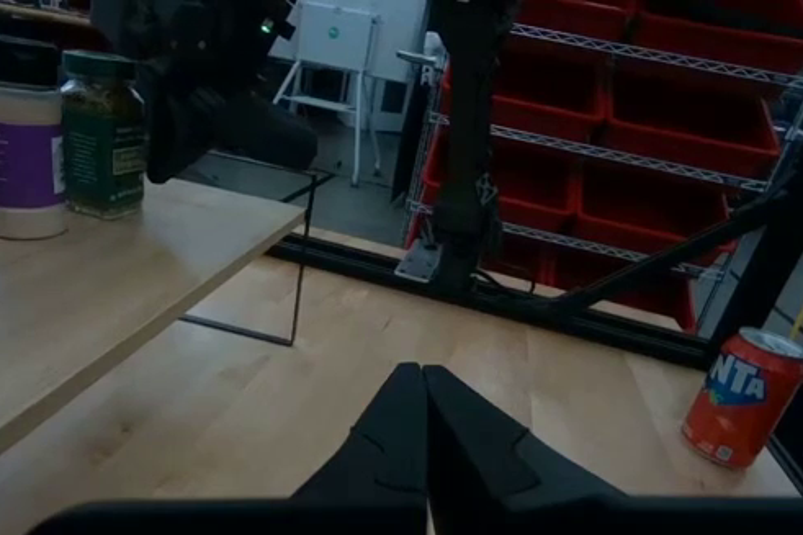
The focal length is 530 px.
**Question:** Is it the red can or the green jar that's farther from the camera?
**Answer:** the red can

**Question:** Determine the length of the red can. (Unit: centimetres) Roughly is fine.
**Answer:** 13 centimeters

